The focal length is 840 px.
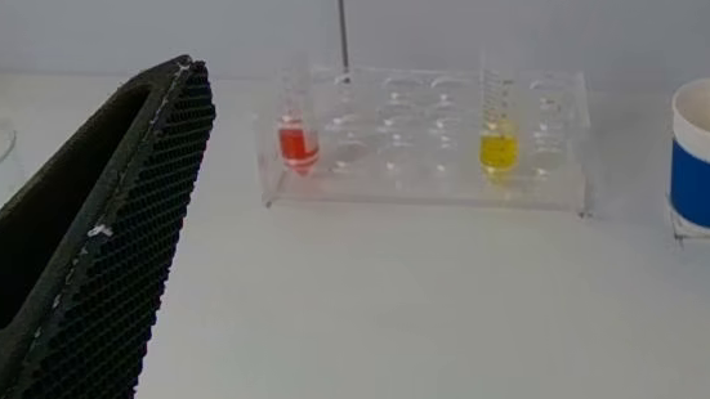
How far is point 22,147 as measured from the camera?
70.7 centimetres

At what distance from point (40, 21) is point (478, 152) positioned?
1.407ft

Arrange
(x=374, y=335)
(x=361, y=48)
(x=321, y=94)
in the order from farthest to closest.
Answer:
(x=361, y=48) > (x=321, y=94) > (x=374, y=335)

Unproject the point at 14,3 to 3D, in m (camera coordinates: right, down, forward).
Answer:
(-0.297, -0.175, 0.769)

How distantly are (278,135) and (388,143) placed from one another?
0.272 feet

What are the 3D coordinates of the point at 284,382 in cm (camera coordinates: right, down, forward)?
(-3.8, 10.2, 49.7)

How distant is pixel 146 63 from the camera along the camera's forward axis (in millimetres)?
781

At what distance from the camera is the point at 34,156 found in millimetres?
697

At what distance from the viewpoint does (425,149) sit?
24.42 inches

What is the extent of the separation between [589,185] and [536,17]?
168mm

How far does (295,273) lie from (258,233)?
5.0cm

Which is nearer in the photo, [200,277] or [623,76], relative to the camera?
[200,277]

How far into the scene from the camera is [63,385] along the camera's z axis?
0.086m

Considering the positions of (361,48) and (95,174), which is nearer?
(95,174)

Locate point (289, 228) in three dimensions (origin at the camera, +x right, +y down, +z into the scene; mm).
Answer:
(-43, 19, 602)

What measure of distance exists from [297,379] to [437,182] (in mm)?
185

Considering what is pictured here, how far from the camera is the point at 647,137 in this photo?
65.8cm

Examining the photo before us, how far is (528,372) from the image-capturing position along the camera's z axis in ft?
1.596

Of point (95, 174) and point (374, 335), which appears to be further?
point (374, 335)

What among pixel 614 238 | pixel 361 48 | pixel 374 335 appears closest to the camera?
pixel 374 335

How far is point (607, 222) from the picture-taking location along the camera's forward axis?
0.580 metres

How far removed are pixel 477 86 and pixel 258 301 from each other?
0.887 feet

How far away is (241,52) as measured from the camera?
0.763 m
